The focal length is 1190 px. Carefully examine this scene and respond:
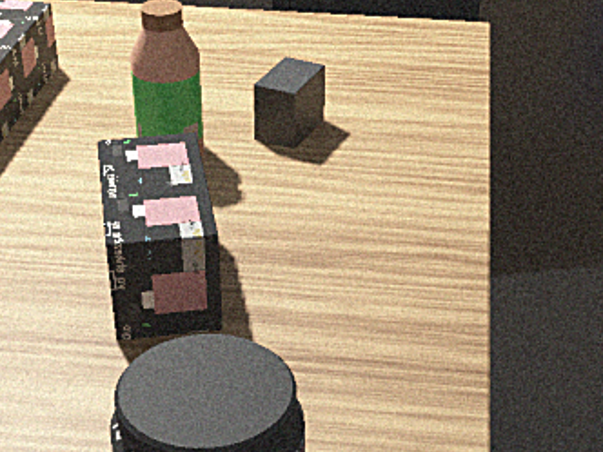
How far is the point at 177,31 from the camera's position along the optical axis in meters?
0.872

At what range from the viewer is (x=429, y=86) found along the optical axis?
102.9 cm

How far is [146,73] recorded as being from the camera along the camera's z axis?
87.5 centimetres

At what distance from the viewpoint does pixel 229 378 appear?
1.665 feet

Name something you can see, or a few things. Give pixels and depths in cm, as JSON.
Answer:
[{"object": "block", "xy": [289, 102], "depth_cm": 91.7}]

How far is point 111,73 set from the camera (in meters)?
1.048

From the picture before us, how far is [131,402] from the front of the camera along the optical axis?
49.5 centimetres

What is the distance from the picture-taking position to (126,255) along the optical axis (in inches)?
27.64

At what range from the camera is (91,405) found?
685 mm
